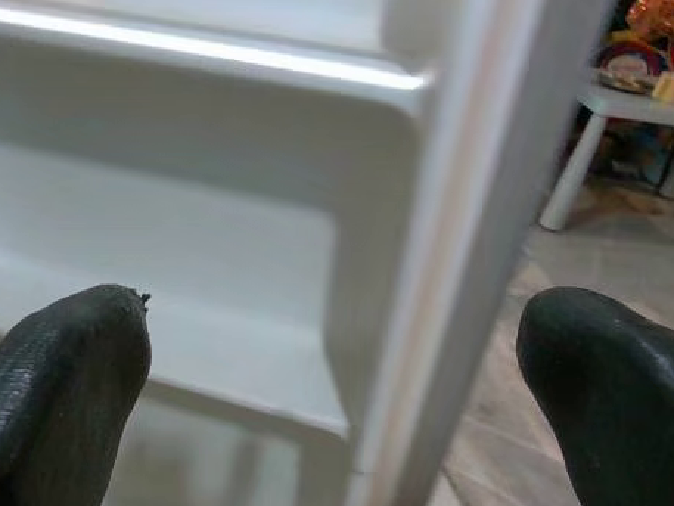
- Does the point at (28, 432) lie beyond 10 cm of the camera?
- no
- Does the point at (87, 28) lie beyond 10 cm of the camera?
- yes
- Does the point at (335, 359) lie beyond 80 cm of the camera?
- no
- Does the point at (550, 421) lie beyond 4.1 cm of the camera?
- yes
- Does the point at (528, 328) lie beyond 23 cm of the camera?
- no
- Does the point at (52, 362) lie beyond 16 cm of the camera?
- no
